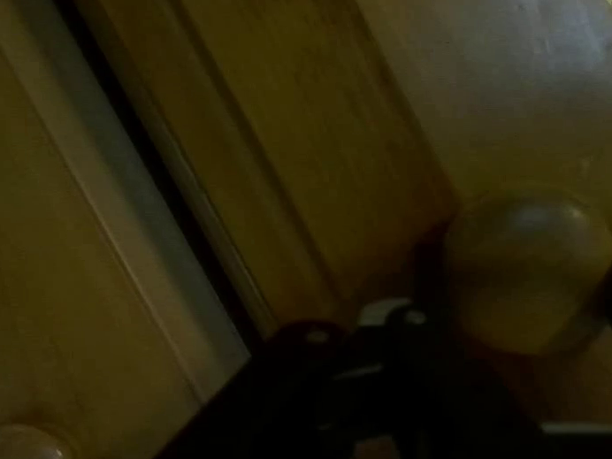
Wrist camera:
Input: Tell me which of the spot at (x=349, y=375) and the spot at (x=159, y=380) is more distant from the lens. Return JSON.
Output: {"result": "spot at (x=159, y=380)"}
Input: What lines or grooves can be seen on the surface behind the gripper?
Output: Long straight grooves and edges run diagonally across it, including one dark gap.
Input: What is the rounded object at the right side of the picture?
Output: It is a round knob, like a handle for a cabinet door or drawer.
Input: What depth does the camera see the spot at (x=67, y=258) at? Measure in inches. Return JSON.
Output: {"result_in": 10.4}
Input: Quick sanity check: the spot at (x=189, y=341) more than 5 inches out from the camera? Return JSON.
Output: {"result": true}
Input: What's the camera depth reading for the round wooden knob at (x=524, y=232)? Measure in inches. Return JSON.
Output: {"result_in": 6.0}
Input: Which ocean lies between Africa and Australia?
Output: The Indian Ocean lies between Africa and Australia.
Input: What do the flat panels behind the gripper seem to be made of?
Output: Brownish wood
